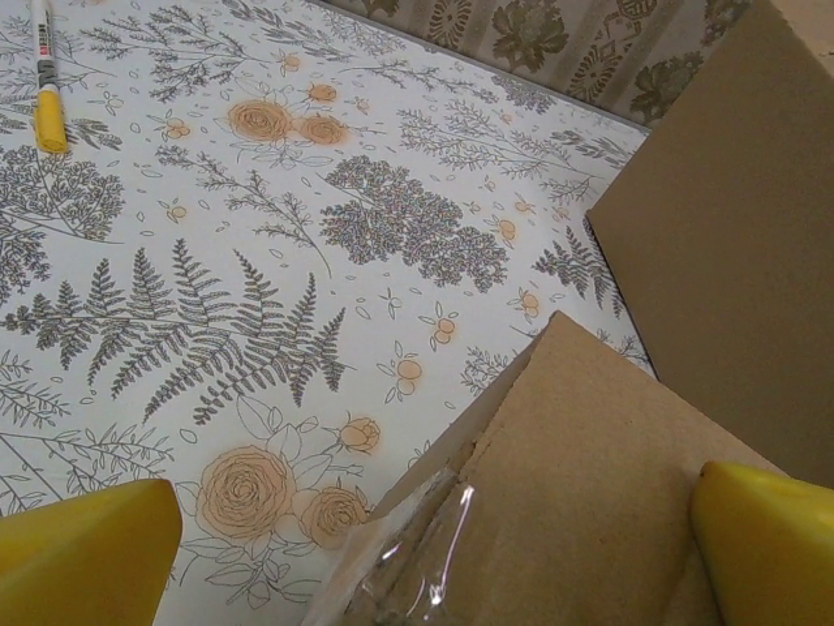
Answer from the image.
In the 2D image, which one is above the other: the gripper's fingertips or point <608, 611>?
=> the gripper's fingertips
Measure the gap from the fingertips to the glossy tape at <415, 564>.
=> about 1.9 centimetres
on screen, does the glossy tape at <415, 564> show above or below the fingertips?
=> below
